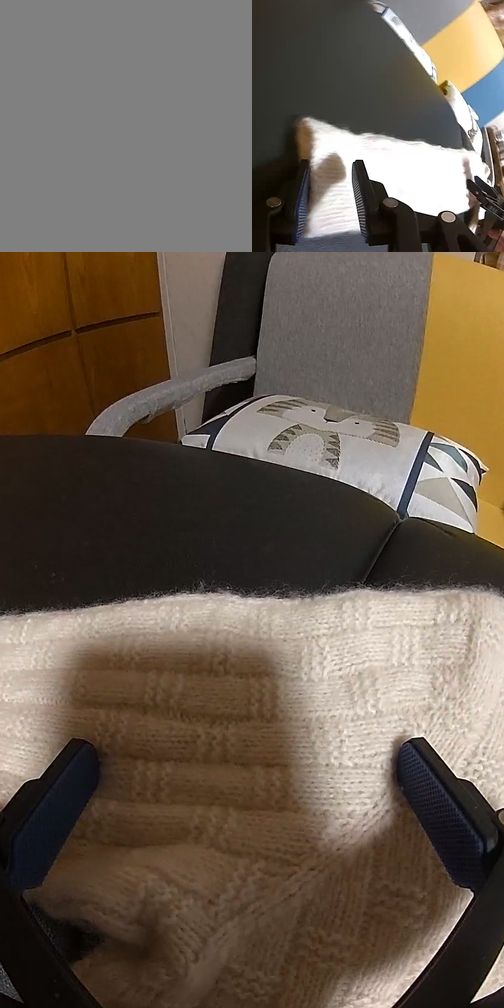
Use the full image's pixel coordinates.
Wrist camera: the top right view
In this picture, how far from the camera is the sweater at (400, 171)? Approximately 19.7 centimetres.
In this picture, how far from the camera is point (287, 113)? Approximately 12.5 centimetres.
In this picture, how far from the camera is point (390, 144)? Approximately 19.9 centimetres.
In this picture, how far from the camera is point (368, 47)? Approximately 26.3 centimetres.
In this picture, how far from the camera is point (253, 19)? Approximately 12.5 centimetres.
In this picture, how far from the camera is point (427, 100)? Approximately 36.9 centimetres.
